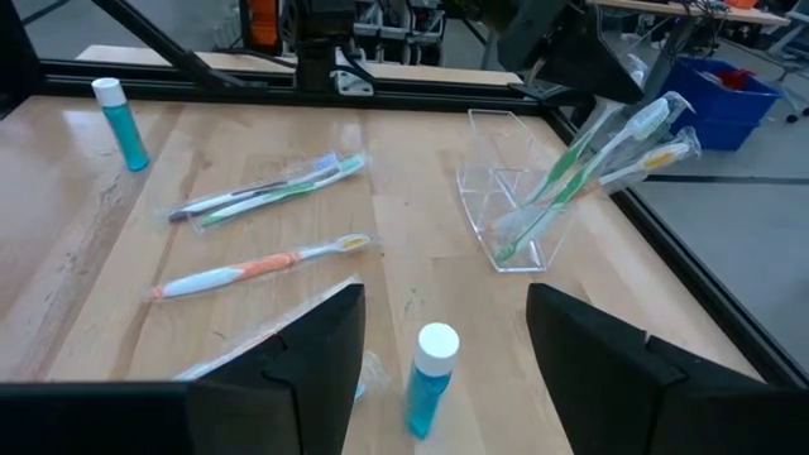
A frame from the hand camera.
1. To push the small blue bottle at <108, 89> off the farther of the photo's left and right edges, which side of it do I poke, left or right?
left
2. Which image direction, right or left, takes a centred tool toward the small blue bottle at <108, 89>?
left
